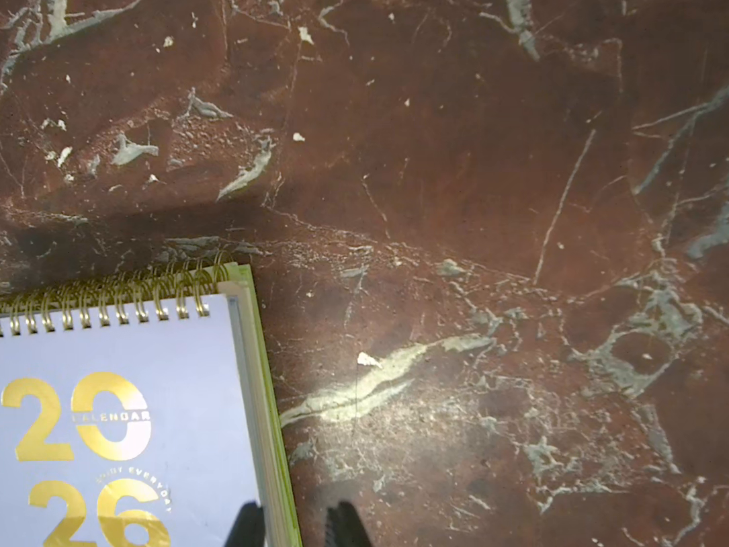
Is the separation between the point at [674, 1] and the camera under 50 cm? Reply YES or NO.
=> YES.
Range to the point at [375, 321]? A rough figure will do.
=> 21 cm.
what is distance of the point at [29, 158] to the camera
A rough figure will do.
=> 21 cm.
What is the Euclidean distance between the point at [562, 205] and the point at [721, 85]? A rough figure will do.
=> 7 cm.
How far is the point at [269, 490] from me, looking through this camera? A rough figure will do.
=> 19 cm.
